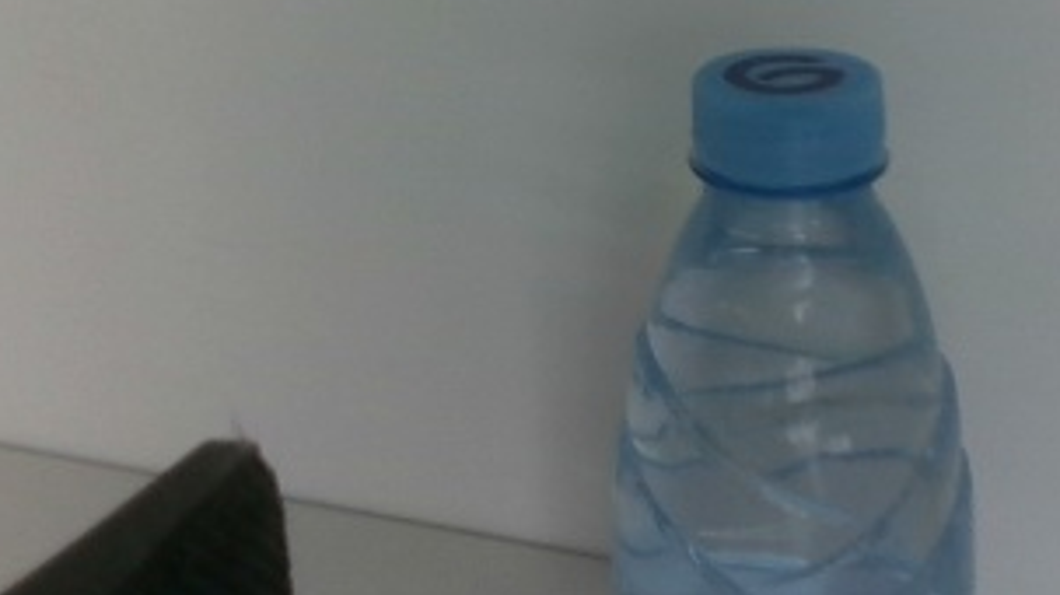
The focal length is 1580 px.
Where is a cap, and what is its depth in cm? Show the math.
Location: (785, 103)
Endpoints: (694, 122), (883, 122)
Apparent size = 883 - 694 = 189 px
Actual size: about 3.5 cm
Depth = focal length * actual size / apparent size = 1580 * 3.5 / 189 = 29.3 cm
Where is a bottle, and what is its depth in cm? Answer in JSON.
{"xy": [795, 547], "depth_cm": 27.0}
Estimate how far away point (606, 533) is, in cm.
39.7
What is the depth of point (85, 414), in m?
0.437
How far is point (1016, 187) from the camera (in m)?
0.333
